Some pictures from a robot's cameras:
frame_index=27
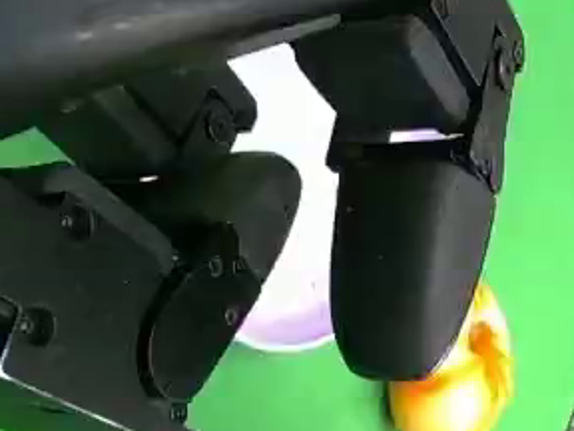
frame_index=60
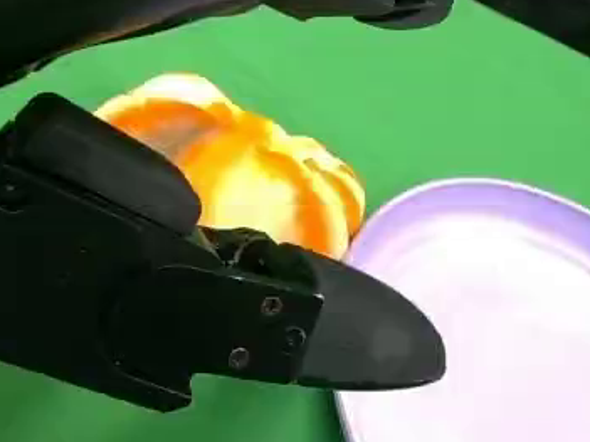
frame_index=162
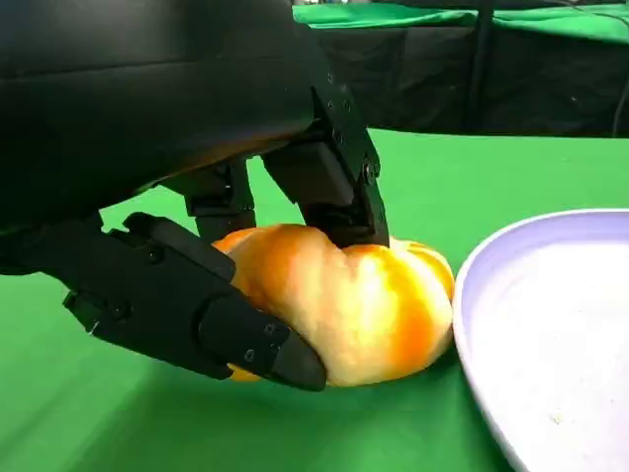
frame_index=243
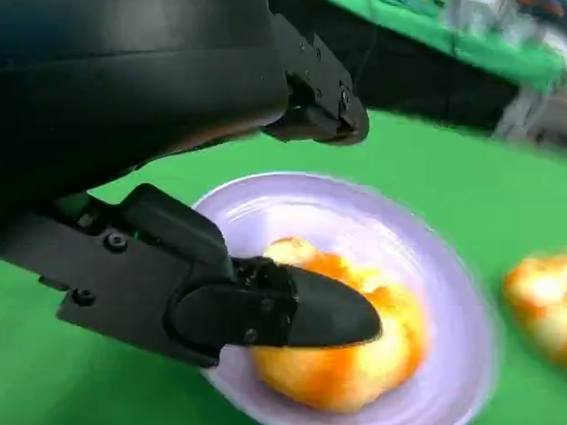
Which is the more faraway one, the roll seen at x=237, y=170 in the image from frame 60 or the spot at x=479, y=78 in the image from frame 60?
The spot at x=479, y=78 in the image from frame 60.
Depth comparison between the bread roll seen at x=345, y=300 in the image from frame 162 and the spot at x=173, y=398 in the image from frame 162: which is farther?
The spot at x=173, y=398 in the image from frame 162.
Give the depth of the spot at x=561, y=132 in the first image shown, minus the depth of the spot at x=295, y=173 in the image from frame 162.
50.0 centimetres.
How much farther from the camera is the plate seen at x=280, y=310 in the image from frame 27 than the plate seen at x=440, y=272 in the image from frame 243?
6.8 centimetres.
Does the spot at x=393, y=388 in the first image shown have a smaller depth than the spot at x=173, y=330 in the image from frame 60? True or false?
False.
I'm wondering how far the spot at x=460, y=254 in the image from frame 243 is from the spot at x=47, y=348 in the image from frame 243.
29.6 centimetres.
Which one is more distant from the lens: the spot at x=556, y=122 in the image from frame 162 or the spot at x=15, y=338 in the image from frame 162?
The spot at x=556, y=122 in the image from frame 162.
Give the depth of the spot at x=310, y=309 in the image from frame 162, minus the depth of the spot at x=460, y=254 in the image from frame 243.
-19.4 centimetres.
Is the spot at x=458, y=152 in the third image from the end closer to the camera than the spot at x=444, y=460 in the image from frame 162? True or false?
False.
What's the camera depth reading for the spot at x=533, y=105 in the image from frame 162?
69.1 centimetres.
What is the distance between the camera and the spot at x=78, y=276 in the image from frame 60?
8.9 centimetres.
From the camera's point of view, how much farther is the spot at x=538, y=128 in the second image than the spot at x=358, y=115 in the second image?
5.4 centimetres.
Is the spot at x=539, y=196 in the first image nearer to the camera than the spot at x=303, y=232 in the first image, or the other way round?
The spot at x=303, y=232 in the first image.
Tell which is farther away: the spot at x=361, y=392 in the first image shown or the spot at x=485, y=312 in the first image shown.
The spot at x=485, y=312 in the first image shown.
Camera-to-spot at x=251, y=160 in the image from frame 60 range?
23.2 centimetres.
